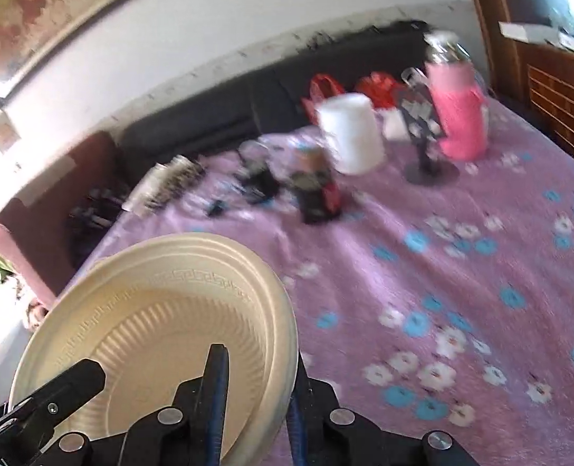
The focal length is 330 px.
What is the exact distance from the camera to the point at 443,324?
0.781 feet

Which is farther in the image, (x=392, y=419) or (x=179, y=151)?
(x=179, y=151)

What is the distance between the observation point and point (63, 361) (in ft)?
0.452

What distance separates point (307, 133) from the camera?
663mm

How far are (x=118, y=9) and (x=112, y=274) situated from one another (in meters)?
1.949

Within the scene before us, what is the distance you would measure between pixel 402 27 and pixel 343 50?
364 millimetres

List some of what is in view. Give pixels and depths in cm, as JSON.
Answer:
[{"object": "white tub", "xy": [350, 132], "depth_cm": 45.0}, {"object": "phone stand", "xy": [426, 158], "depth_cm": 44.1}, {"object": "dark jar", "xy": [316, 190], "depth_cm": 38.9}, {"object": "plate", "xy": [160, 327], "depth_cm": 16.5}, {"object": "pink-sleeved bottle", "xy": [457, 100], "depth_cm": 37.2}]

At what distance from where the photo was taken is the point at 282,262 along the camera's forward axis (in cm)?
37.7

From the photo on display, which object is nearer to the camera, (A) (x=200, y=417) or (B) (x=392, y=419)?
(A) (x=200, y=417)

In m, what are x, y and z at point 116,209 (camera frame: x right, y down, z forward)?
(-0.842, -0.135, 1.461)

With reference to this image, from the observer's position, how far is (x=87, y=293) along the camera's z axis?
15.7 centimetres

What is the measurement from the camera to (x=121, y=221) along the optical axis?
0.677 meters

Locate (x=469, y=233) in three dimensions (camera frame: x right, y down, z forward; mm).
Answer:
(199, -4, 312)

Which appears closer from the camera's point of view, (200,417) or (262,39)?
(200,417)

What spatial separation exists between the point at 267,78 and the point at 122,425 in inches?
61.15

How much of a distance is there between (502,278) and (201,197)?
0.528 m

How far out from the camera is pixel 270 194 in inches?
20.08

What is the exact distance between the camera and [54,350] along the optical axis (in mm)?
136
